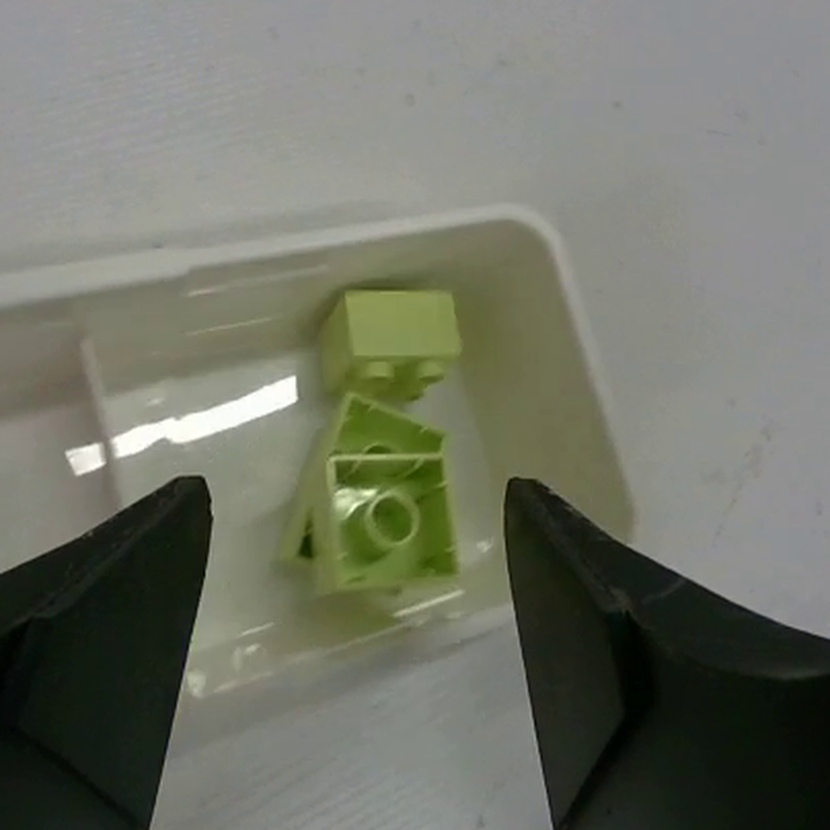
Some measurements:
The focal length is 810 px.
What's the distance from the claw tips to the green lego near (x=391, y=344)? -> 8 centimeters
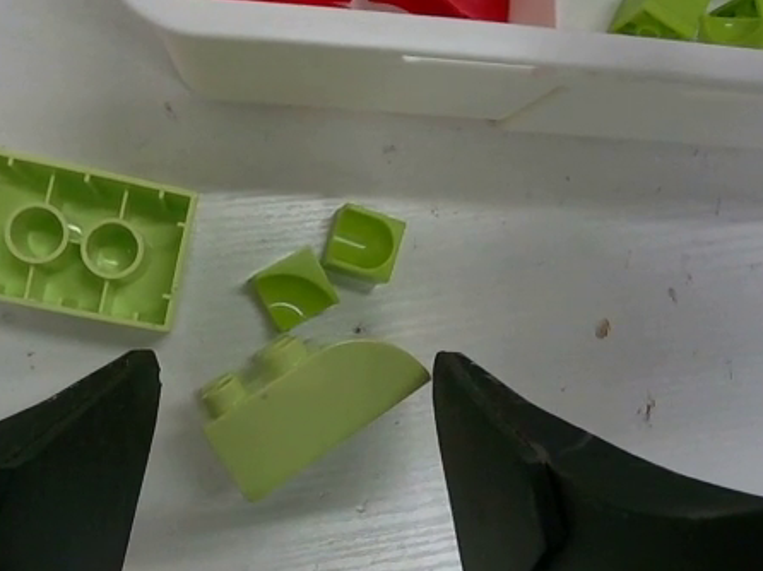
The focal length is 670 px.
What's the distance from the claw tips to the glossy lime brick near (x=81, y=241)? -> 6 centimeters
